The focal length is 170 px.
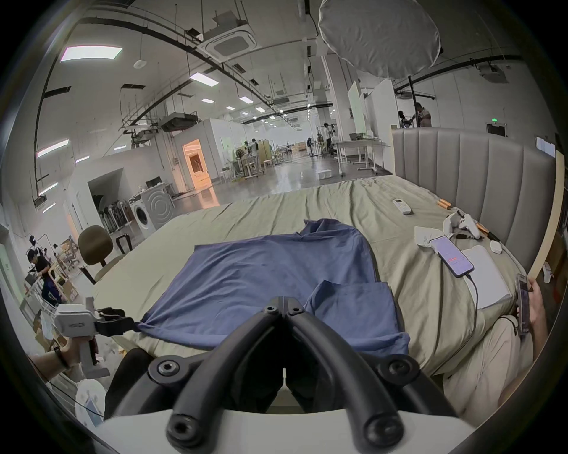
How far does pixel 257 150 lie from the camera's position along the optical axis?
6586 mm

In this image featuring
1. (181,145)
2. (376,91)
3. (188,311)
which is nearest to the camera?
(188,311)

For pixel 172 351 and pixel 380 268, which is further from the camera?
pixel 380 268

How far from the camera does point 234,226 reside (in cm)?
82.8

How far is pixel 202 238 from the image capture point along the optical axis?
77.7 centimetres

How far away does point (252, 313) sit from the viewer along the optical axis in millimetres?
341

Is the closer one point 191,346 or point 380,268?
point 191,346

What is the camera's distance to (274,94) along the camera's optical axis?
251.49 inches

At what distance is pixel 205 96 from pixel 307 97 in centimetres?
485.9

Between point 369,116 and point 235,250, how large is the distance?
14.084 feet

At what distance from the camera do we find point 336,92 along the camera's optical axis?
440.8 centimetres

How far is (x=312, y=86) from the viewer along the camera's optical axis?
573.1 cm

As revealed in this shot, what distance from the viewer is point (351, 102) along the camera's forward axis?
3451 millimetres

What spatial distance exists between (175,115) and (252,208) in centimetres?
706.9

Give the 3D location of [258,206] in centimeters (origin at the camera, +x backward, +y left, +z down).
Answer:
(-102.8, 16.2, -13.0)

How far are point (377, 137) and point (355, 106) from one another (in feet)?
3.745

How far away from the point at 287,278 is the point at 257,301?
0.323 ft

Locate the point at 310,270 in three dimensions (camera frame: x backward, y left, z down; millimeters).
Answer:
(-432, -71, 114)

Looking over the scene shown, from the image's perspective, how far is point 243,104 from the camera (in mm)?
6325

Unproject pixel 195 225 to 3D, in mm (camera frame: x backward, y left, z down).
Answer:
(-994, 573, -11)

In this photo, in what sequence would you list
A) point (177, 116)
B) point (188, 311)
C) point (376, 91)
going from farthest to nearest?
1. point (177, 116)
2. point (376, 91)
3. point (188, 311)

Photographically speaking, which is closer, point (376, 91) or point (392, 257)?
point (392, 257)

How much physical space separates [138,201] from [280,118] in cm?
680.8
